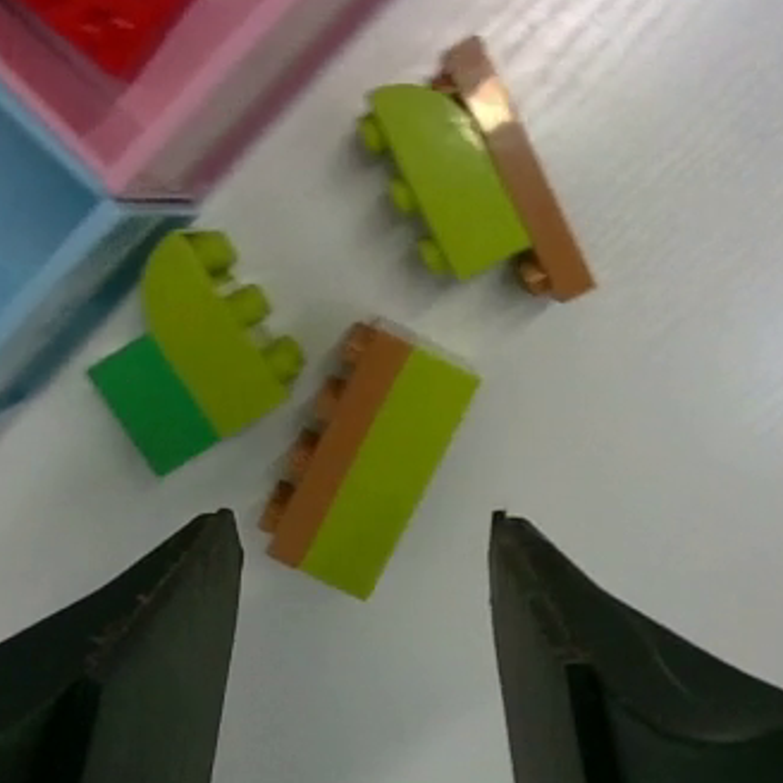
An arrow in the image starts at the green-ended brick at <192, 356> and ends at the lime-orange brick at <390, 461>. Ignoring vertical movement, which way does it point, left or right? Right.
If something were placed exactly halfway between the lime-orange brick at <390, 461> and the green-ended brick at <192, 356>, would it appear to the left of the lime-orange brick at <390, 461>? Yes.
